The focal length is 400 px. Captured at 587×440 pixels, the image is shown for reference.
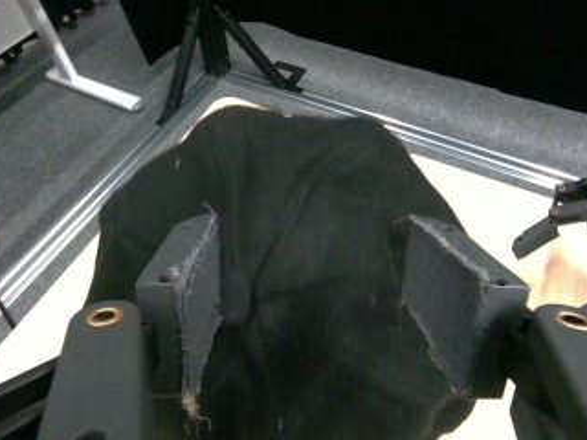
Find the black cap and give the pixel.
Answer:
(301, 228)

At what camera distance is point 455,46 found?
1267 mm

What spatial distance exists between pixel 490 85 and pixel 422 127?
0.814 ft

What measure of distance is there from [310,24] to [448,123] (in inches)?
24.60

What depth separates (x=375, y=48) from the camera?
1.434 metres

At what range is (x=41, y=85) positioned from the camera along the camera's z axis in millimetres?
1634

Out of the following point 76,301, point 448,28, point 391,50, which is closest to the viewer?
point 76,301

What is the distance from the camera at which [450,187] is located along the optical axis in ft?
1.620

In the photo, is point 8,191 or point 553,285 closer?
point 553,285

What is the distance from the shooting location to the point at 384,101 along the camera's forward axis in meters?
1.439

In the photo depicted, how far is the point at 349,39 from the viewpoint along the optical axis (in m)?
1.459

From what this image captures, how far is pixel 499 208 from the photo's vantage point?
1.561 ft

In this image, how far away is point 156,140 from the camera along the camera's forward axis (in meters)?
1.423

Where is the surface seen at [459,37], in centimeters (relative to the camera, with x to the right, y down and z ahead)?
(50.7, -55.9, 123.4)

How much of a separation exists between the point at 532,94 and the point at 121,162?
1370 millimetres

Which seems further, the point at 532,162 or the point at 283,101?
the point at 283,101

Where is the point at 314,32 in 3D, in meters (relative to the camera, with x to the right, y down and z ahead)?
(0.079, -0.714, 1.513)

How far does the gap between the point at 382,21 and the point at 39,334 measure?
1.335 meters
